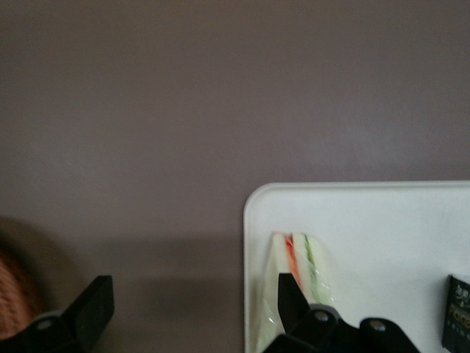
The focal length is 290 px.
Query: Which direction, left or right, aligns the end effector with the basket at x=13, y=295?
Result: left
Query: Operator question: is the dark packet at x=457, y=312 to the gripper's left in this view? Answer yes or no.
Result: no
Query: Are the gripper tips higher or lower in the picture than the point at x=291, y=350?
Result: higher
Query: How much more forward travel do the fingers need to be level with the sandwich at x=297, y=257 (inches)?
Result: 5.1 inches
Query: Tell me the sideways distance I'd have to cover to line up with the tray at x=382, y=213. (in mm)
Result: 167 millimetres right
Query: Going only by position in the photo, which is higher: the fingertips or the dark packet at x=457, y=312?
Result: the fingertips
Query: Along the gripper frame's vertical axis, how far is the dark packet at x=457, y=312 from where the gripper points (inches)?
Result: 3.6 inches down
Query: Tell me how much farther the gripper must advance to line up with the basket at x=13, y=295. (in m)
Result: 0.094 metres
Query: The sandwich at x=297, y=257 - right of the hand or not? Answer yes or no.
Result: yes
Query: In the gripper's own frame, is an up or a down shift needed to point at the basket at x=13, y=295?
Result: down
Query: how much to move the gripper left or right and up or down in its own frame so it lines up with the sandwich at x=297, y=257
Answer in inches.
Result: 3.0 inches right, 2.0 inches down
